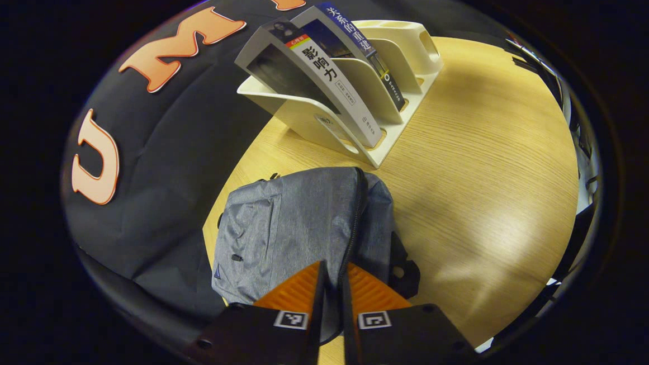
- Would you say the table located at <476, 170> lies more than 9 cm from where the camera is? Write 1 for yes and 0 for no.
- 1
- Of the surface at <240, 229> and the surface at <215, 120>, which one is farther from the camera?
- The surface at <215, 120>.
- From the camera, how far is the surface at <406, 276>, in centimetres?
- 14.1 cm.
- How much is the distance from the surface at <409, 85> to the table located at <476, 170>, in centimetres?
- 20.1 cm.
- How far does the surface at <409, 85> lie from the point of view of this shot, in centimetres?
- 24.4 cm.
